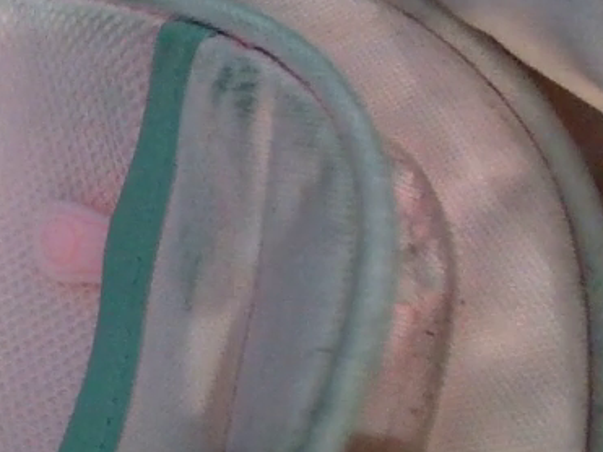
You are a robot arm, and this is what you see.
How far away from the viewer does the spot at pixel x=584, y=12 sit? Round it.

about 9cm

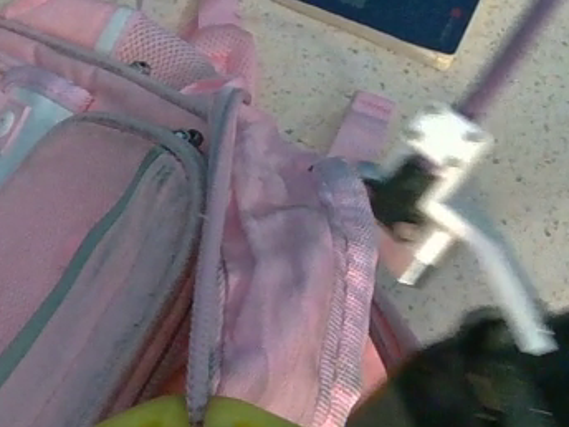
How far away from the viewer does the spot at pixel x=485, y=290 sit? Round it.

about 39cm

